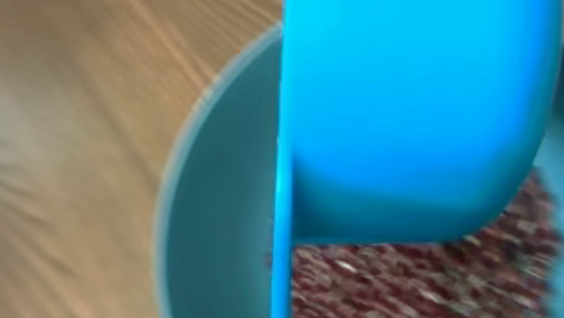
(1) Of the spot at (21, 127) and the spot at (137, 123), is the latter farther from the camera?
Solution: No
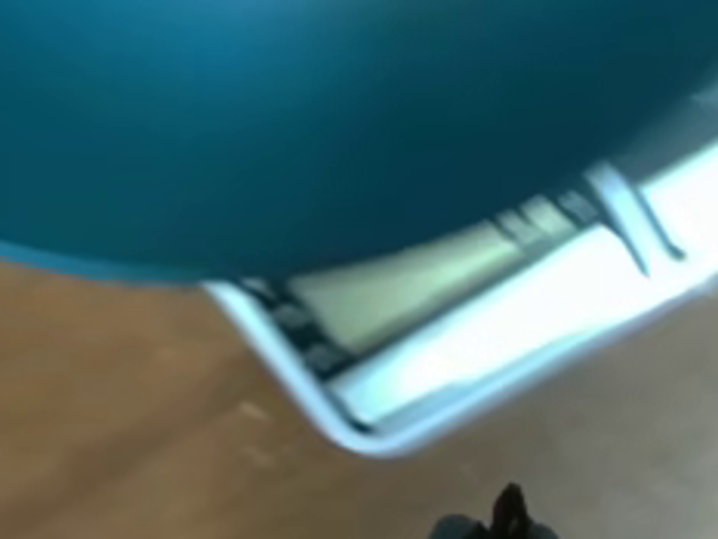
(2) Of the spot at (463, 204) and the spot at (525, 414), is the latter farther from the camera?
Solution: Yes
